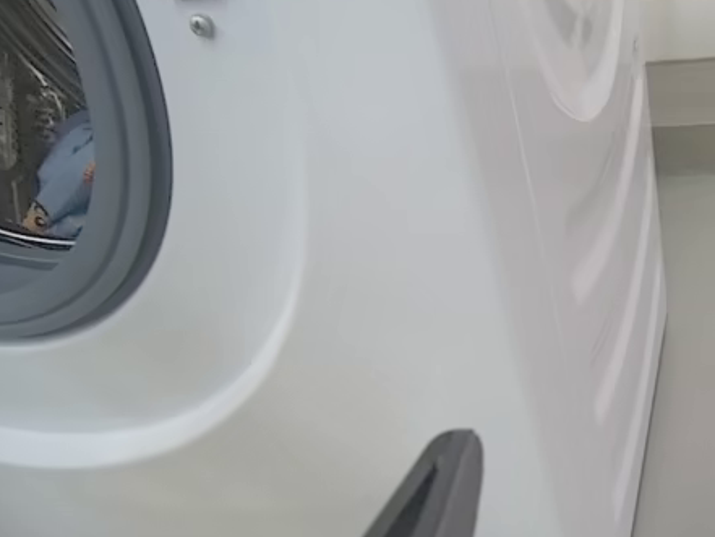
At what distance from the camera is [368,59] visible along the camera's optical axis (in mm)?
283

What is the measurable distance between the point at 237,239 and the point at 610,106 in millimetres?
250

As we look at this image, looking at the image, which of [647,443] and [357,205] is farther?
[647,443]

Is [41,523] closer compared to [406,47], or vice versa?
[406,47]

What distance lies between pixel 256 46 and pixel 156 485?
26.5 centimetres

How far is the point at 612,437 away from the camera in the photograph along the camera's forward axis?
0.477 meters

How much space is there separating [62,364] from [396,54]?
11.18 inches

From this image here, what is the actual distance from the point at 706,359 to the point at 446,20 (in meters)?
0.535

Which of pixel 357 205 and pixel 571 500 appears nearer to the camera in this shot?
pixel 357 205

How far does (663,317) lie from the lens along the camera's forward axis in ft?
2.398

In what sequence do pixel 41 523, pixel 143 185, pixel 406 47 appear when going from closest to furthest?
pixel 406 47 < pixel 143 185 < pixel 41 523

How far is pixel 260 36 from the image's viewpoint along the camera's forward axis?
1.034 feet

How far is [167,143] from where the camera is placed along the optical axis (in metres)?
0.366

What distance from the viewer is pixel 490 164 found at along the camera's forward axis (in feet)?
0.985

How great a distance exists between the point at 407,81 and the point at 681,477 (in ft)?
1.435

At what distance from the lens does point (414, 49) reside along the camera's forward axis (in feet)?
0.900

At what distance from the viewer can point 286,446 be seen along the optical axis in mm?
420

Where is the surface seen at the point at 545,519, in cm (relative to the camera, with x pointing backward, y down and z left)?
(-38.3, 12.6, -9.0)

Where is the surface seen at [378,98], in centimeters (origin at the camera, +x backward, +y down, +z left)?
(-29.0, -5.9, -0.8)

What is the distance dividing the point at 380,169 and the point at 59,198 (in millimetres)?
328

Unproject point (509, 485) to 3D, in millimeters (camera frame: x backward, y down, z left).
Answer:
(-376, 105, -71)

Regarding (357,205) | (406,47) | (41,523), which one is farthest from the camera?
(41,523)

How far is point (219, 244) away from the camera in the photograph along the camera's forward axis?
38.4cm
